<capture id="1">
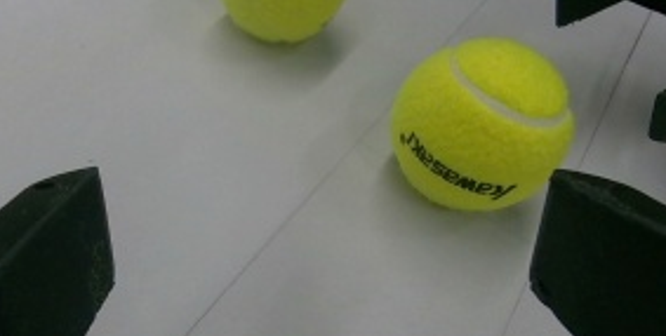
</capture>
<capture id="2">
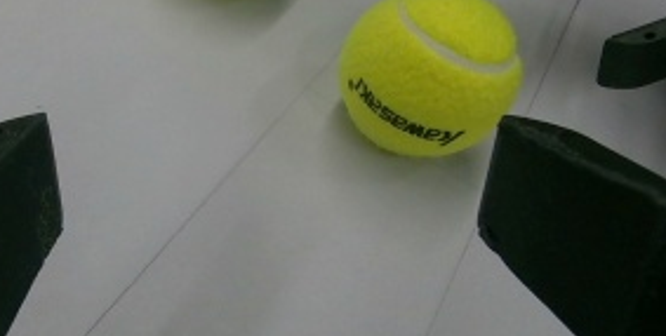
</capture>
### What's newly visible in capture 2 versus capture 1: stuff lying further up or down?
down

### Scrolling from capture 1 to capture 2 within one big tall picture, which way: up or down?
down

